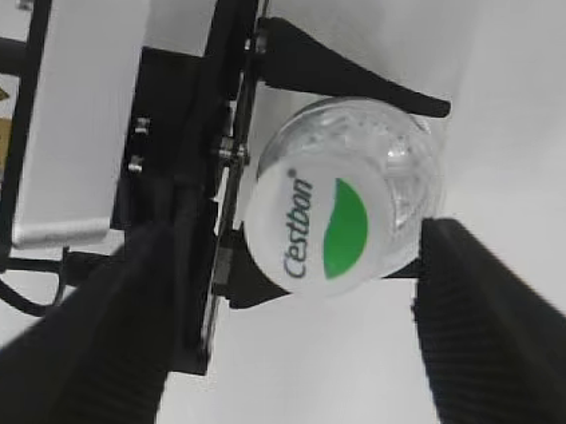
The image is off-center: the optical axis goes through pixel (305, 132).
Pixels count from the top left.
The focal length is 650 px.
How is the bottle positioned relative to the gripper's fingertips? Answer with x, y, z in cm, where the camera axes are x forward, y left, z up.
(0.9, -0.9, 1.4)
